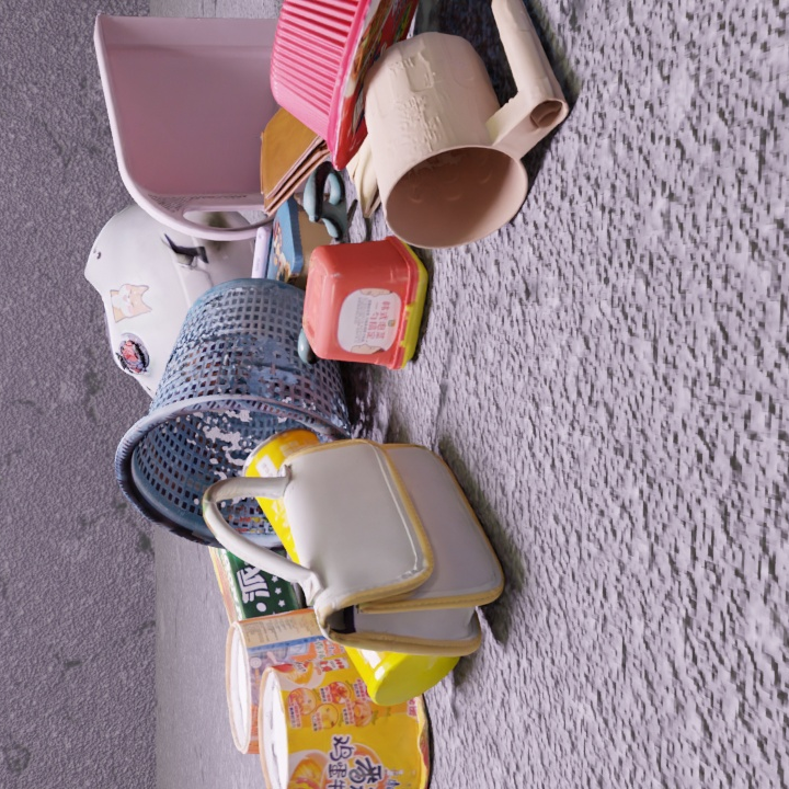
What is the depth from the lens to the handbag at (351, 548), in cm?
65.9
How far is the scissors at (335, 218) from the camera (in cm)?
83.2
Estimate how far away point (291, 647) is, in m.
0.895
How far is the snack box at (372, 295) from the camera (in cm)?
76.9
